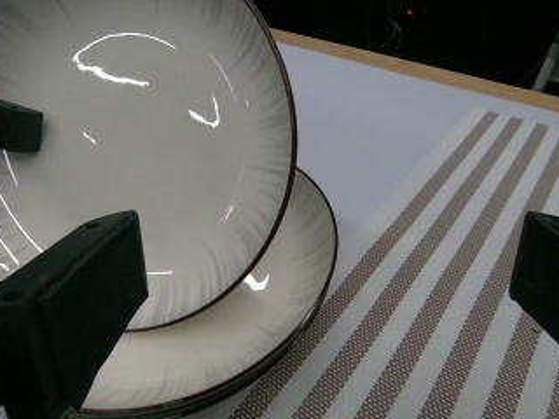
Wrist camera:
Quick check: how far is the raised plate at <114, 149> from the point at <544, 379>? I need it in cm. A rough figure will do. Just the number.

24

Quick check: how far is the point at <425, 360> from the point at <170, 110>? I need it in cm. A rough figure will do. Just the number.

18

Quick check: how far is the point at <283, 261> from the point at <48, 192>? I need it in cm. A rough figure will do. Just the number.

13

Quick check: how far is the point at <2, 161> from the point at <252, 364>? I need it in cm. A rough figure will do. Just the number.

16

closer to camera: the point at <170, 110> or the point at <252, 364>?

point at <252, 364>

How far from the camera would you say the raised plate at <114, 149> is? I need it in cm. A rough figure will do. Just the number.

20

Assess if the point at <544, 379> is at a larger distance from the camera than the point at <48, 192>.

no

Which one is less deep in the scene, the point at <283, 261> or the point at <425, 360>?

point at <425, 360>

